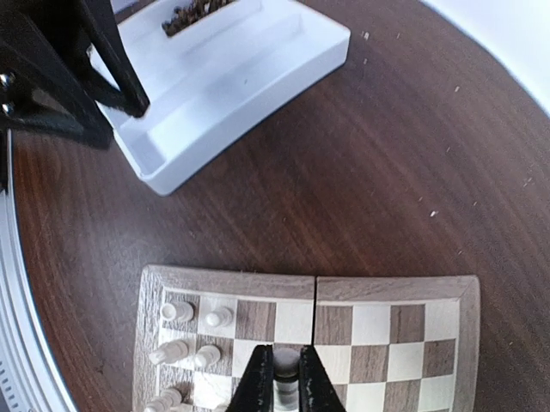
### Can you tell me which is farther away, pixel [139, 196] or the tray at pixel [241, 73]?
The tray at pixel [241, 73]

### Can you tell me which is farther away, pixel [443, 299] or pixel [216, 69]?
Pixel [216, 69]

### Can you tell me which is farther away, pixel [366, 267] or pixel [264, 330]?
Pixel [366, 267]

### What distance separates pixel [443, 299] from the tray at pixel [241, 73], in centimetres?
31.2 cm

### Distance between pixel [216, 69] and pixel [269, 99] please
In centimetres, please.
8.6 cm

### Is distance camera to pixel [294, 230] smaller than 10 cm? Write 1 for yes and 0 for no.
0

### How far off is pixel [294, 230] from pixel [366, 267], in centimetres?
7.1 cm

